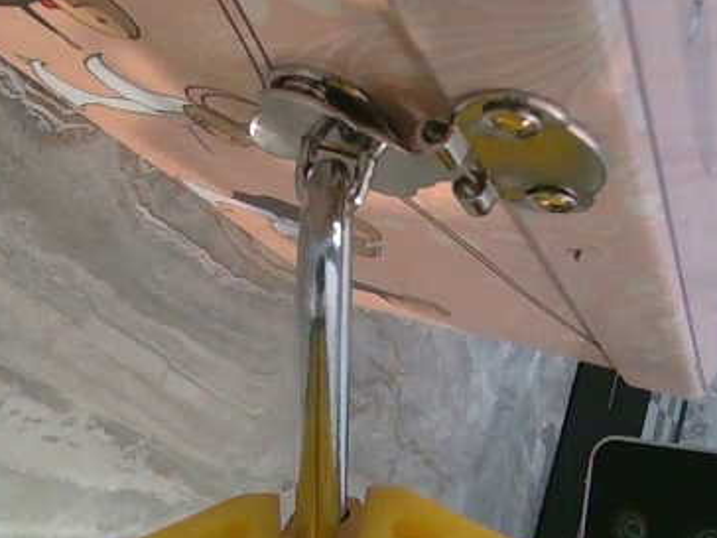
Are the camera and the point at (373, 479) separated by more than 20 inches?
No.
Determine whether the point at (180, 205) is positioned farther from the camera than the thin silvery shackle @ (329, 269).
Yes.
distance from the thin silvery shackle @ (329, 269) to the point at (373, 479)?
7.0 inches.
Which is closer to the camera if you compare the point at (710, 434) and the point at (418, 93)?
The point at (418, 93).
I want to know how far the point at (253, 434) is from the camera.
7.0 inches.
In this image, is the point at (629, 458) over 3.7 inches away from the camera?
Yes.
